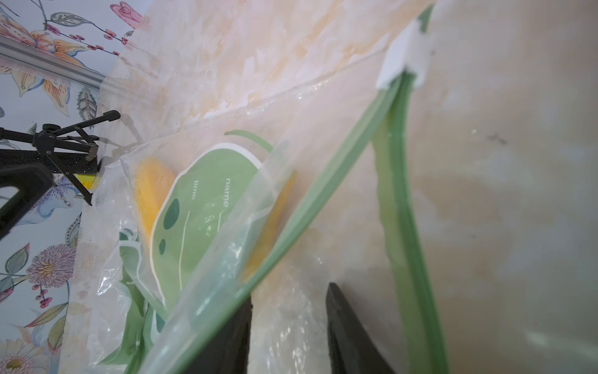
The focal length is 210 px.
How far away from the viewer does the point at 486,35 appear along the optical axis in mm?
75

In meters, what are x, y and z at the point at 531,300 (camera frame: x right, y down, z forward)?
(0.070, 0.033, 0.061)

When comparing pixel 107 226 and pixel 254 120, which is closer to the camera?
pixel 254 120

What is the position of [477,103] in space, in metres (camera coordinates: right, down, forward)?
(0.066, -0.025, 0.074)

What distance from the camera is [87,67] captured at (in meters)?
0.54

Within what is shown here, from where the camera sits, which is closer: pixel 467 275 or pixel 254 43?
pixel 467 275

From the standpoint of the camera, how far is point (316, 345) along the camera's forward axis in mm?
99

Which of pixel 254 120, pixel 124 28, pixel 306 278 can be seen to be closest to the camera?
pixel 306 278

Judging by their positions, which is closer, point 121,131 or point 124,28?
point 121,131

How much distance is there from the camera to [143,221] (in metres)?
0.15

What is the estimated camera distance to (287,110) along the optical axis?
0.425 feet

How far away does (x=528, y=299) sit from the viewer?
61mm

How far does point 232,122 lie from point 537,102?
6.26 inches

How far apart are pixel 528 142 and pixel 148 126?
13.76 inches

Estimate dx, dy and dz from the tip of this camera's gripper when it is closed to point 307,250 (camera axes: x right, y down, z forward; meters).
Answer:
(0.007, -0.016, 0.013)

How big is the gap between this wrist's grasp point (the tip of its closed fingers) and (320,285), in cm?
1.5

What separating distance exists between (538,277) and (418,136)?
0.173ft

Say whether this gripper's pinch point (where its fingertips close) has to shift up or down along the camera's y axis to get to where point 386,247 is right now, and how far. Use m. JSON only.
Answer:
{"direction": "up", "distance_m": 0.024}

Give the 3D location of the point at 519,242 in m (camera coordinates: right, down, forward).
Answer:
(0.070, 0.018, 0.064)

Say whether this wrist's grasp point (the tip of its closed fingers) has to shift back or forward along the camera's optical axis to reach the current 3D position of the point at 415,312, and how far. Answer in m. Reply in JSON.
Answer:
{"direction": "back", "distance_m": 0.018}

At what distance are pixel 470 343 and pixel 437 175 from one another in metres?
0.05

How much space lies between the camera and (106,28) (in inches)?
17.04

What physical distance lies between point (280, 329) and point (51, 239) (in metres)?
0.70

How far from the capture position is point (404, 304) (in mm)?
80

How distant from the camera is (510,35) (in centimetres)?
7.1

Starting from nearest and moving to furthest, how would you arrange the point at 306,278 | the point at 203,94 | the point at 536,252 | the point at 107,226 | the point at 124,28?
the point at 536,252
the point at 306,278
the point at 203,94
the point at 107,226
the point at 124,28

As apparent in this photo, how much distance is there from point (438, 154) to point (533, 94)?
3.0 cm
